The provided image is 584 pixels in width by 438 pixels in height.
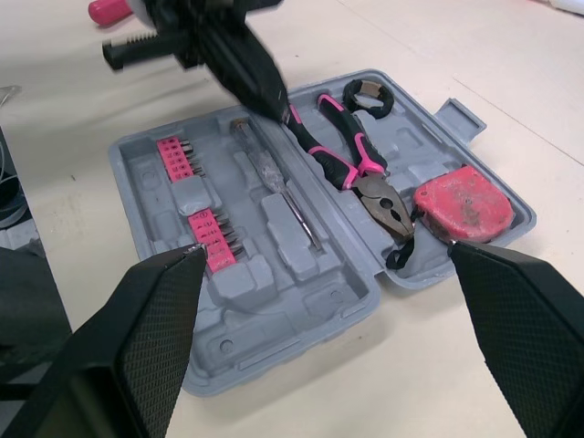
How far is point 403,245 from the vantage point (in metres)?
0.235

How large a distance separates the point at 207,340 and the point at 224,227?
0.074 meters

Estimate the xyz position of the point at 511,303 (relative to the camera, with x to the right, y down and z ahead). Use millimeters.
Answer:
(44, 17, 74)

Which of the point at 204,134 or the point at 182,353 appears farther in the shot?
the point at 204,134

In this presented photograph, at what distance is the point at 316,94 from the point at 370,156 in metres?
0.087

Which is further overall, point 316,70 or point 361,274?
point 316,70

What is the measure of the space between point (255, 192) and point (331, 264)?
0.078 m

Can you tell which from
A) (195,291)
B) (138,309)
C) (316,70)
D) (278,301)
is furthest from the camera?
(316,70)

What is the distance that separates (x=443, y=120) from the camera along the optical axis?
0.989 feet

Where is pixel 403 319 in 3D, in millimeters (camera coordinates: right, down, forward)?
(64, 58, 214)

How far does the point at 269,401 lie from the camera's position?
186 millimetres

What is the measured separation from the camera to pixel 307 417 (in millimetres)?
183

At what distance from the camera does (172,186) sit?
24.9 cm

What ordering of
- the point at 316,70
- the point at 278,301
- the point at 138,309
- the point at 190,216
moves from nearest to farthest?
the point at 138,309 < the point at 278,301 < the point at 190,216 < the point at 316,70

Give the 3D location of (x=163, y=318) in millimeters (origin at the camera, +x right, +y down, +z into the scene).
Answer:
(-26, 19, 72)

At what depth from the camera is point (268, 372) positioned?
19.4 centimetres

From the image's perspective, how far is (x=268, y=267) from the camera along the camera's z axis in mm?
219

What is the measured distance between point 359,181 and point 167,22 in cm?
15.7

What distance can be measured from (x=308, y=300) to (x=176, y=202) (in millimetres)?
109

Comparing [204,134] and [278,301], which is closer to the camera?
[278,301]

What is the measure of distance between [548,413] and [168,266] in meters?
0.078

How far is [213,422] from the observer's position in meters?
0.179

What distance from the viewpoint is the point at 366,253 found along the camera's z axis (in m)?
0.227
